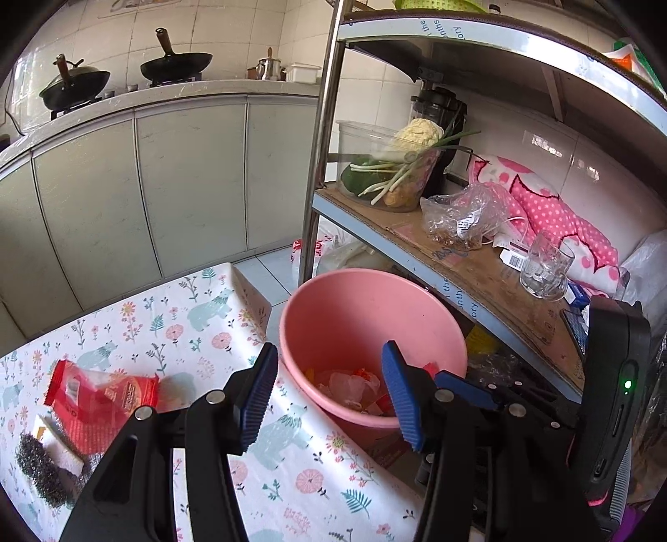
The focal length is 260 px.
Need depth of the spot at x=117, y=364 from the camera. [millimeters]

197 mm

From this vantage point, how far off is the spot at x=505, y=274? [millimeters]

360 mm

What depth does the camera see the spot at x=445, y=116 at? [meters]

0.450 m

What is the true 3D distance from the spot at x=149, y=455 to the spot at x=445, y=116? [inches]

26.1 in

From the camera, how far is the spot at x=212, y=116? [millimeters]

650 mm

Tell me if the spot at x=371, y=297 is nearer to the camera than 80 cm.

yes

